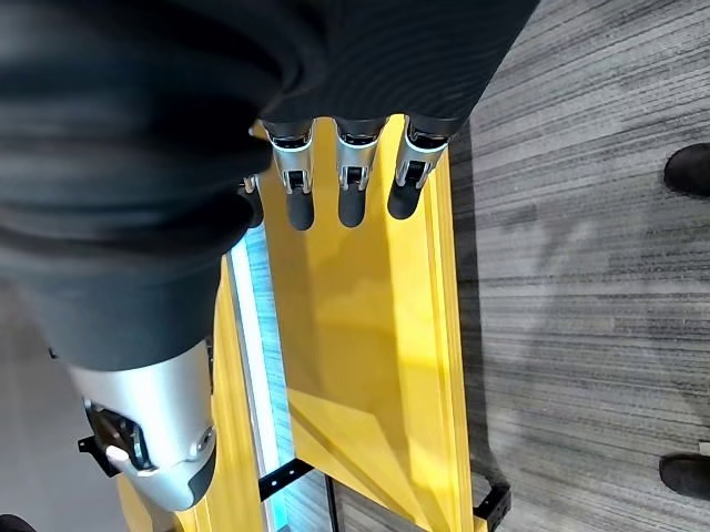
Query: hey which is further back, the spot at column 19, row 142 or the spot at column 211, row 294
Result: spot at column 211, row 294
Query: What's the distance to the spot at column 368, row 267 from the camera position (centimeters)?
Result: 55.3
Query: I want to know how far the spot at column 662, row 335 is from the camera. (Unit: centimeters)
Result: 46.1
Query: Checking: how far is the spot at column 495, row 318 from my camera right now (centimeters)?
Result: 60.3
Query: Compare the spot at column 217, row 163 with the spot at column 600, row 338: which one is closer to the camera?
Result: spot at column 217, row 163
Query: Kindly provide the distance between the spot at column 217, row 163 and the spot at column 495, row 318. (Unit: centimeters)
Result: 62.7
